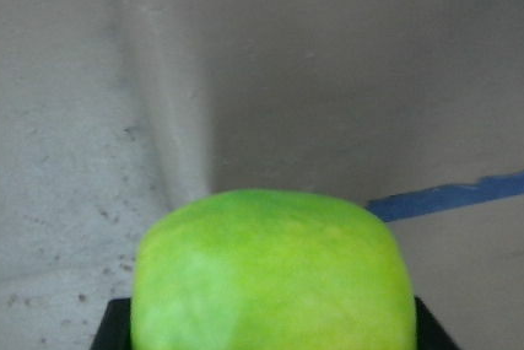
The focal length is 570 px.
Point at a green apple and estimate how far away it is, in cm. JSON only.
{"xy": [274, 300], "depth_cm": 11.6}
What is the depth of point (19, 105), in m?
0.216
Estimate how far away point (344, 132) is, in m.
0.215
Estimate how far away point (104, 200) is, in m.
0.222
